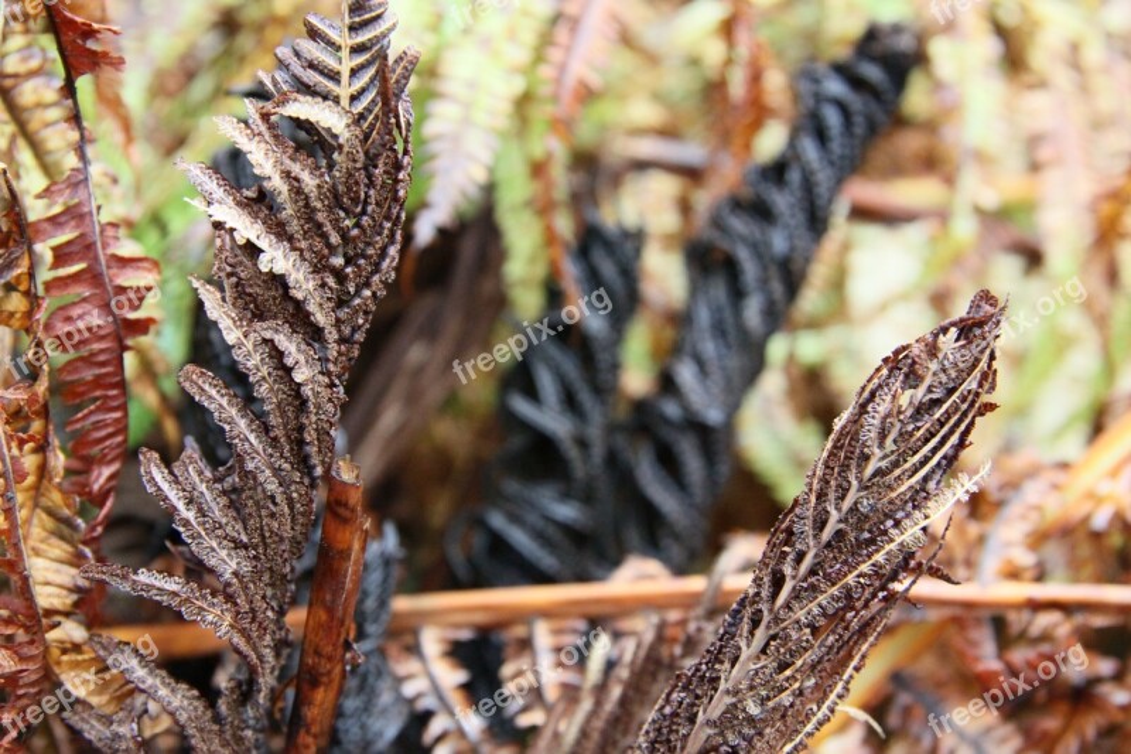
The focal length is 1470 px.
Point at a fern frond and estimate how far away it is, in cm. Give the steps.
Position in the image: (94, 330)
Edge pixels: (79, 123), (96, 536)
Size in the image = sqrt((96 - 79)^2 + (536 - 123)^2) = 413 px
Actual size: about 10.9 cm
Distance = focal length * actual size / size in the image = 1470 * 10.9 / 413 = 38.8 cm
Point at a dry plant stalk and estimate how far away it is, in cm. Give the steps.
Position in the image: (330, 611)
Edge pixels: (304, 753), (352, 464)
Size in the image = sqrt((352 - 304)^2 + (753 - 464)^2) = 293 px
Actual size: about 7.1 cm
Distance = focal length * actual size / size in the image = 1470 * 7.1 / 293 = 35.6 cm
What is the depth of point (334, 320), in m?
0.347
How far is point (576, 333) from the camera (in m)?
0.529
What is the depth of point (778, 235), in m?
0.532
